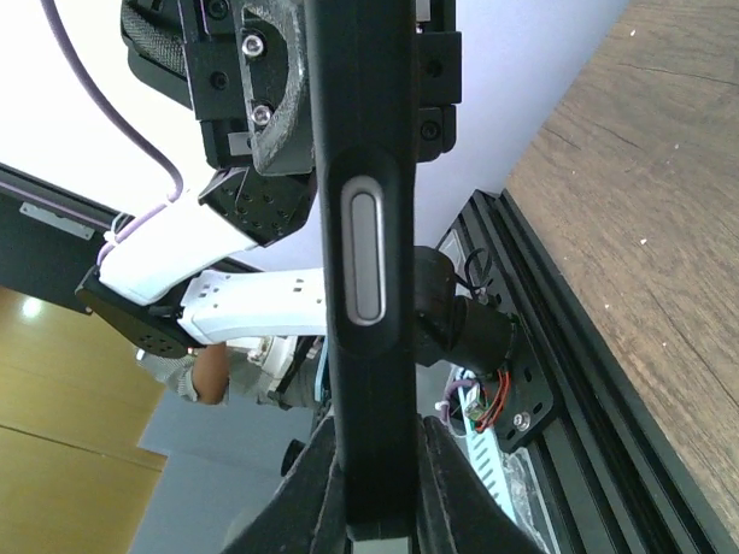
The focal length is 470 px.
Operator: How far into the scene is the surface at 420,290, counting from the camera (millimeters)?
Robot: 385
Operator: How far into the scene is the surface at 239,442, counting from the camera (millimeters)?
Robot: 3198
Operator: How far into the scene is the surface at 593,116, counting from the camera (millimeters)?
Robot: 477
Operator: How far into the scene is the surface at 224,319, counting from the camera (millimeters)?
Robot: 439
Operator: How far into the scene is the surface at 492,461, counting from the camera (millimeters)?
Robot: 401
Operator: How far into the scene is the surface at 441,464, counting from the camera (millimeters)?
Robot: 72
